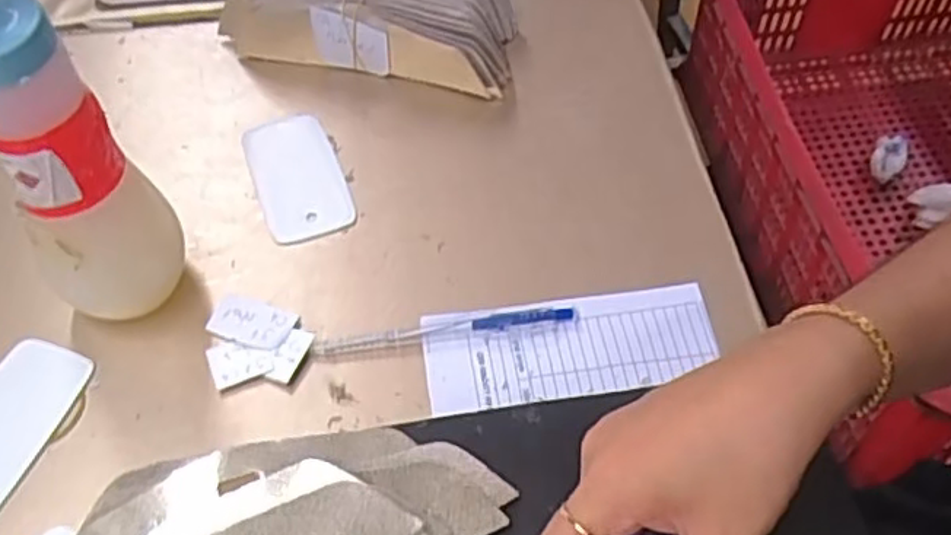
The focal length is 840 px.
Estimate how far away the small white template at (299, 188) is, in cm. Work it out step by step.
Opposite edges: (279, 119), (318, 238)
Actual size parallel to the image plane ≈ 7.7 cm
Apparent size = √((318 - 279)² + (238 - 119)²) = 125 px
Distance from the camera = focal length × actual size / apparent size = 840 × 7.7 / 125 = 51.7 cm
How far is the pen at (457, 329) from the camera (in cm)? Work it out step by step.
Opposite edges: (312, 352), (575, 309)
Actual size parallel to the image plane ≈ 14.1 cm
Apparent size = √((575 - 312)² + (352 - 309)²) = 266 px
Distance from the camera = focal length × actual size / apparent size = 840 × 14.1 / 266 = 44.5 cm
